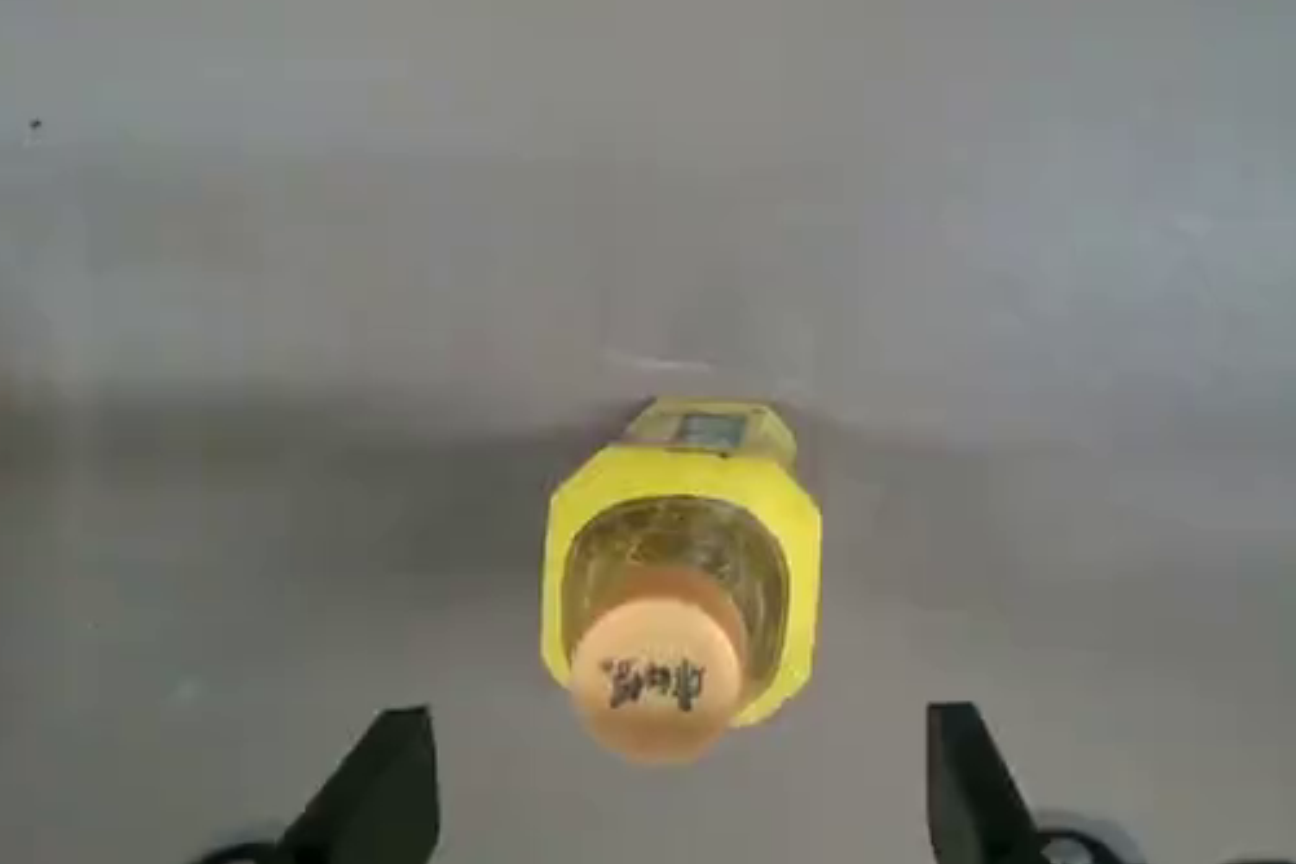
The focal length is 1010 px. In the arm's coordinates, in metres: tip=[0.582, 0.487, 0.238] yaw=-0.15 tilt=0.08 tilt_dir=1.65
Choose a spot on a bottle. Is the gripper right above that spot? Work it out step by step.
Bottle: pixel (681, 598)
Where the gripper would land: (690, 712)
Gap right in the image: about -0.002 m
Gap up in the image: about 0.018 m
Image right, in the arm's axes = (cos(yaw), sin(yaw)) = (cos(-0.15), sin(-0.15)) = (0.989, -0.149)
Image up, in the arm's axes = (-sin(yaw), cos(yaw)) = (0.149, 0.989)
Move = gap right * image right + gap up * image up = -0.002 * (0.989, -0.149) + 0.018 * (0.149, 0.989) = (0.001, 0.018) m
New position = tip + move = (0.582, 0.487) + (0.001, 0.018) = (0.583, 0.505) m
Length of the move = sqrt(0.001^2 + 0.018^2) = 0.018 m
Lined up (within 0.02 m)? 0.018 < 0.02, so yes
